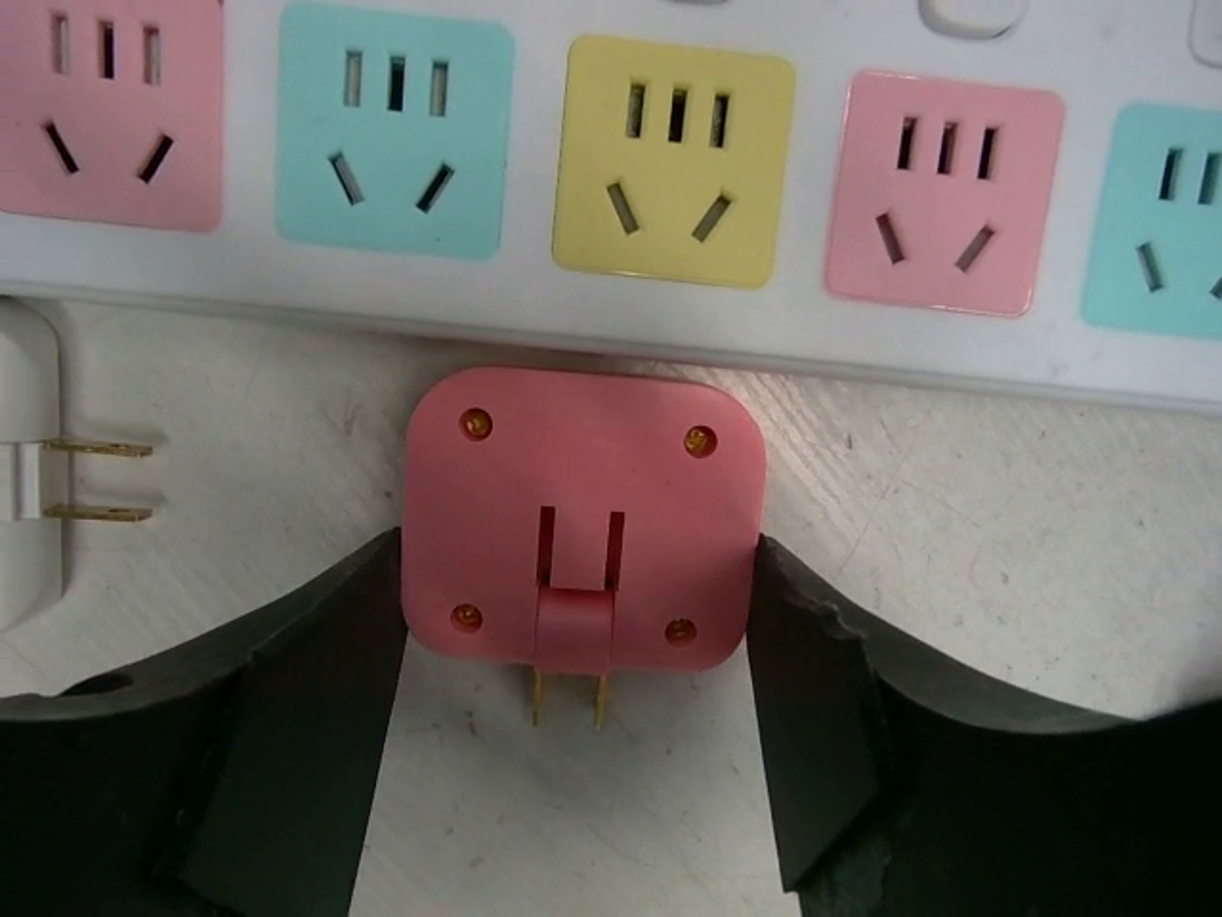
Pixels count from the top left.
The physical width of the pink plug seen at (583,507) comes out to six centimetres.
